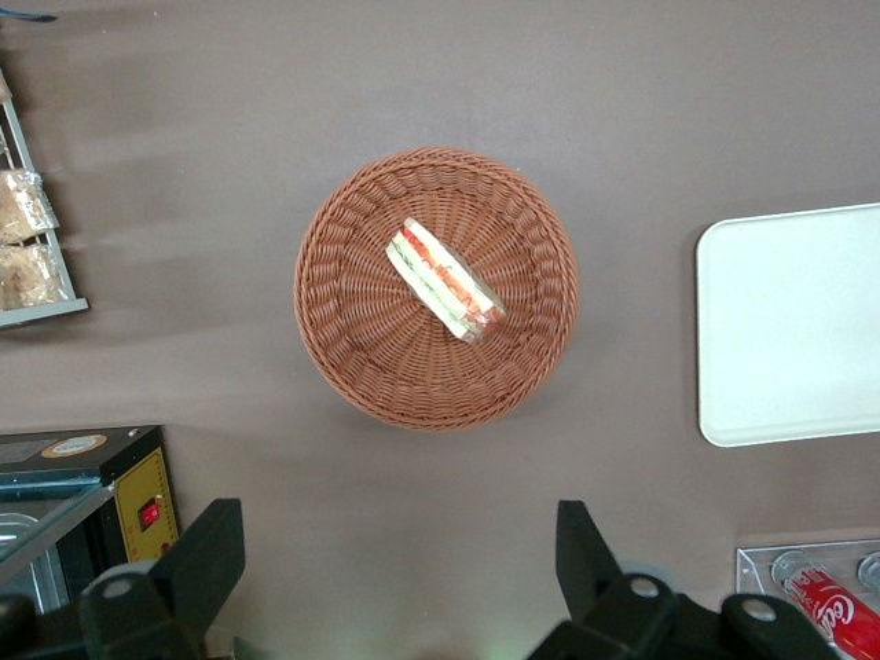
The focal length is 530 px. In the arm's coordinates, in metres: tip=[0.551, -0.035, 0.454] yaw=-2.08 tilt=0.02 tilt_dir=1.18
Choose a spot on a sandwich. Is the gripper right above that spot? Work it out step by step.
Sandwich: at (443, 281)
Where the gripper would land: (438, 318)
Gap right in the picture ≈ 0.007 m
Gap up in the picture ≈ 0.046 m
Picture right, in the arm's axes = (cos(yaw), sin(yaw)) = (cos(-2.08), sin(-2.08)) = (-0.487, -0.873)
Picture up, in the arm's axes = (-sin(yaw), cos(yaw)) = (0.873, -0.487)
Move = gap right × picture right + gap up × picture up = 0.007 × (-0.487, -0.873) + 0.046 × (0.873, -0.487) = (0.037, -0.029) m
New position = tip + move = (0.551, -0.035) + (0.037, -0.029) = (0.588, -0.064) m
Length of the move = √(0.037² + (-0.029)²) = 0.047 m
Lined up (within 0.02 m)? 0.047 ≥ 0.02, so no
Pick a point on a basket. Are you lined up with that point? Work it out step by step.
Basket: at (344, 344)
Where the gripper would land: (438, 318)
Gap right in the picture ≈ -0.105 m
Gap up in the picture ≈ -0.028 m
Picture right, in the arm's axes = (cos(yaw), sin(yaw)) = (cos(-2.08), sin(-2.08)) = (-0.487, -0.873)
Picture up, in the arm's axes = (-sin(yaw), cos(yaw)) = (0.873, -0.487)
Move = gap right × picture right + gap up × picture up = -0.105 × (-0.487, -0.873) + (-0.028) × (0.873, -0.487) = (0.027, 0.105) m
New position = tip + move = (0.551, -0.035) + (0.027, 0.105) = (0.578, 0.070) m
Length of the move = √(0.027² + 0.105²) = 0.108 m
Lined up (within 0.02 m)? 0.108 ≥ 0.02, so no
